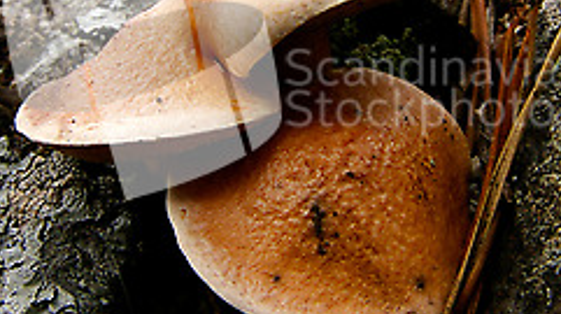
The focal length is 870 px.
I need to know if the tan mushroom cap at (338,215) is closer than 30cm to the camera. Return a boolean.
true
Estimate the true distance between the surface at (555,203) and the tan mushroom cap at (338,215). Answer in centimeters.
distance from the surface at (555,203) to the tan mushroom cap at (338,215) is roughly 4.7cm
is the surface at (243,196) closer than 7.5cm to the camera
Return a boolean.
false
Tell me the distance from the viewpoint to the surface at (555,203). Answer in centimeters.
The camera is separated from the surface at (555,203) by 18.4cm.
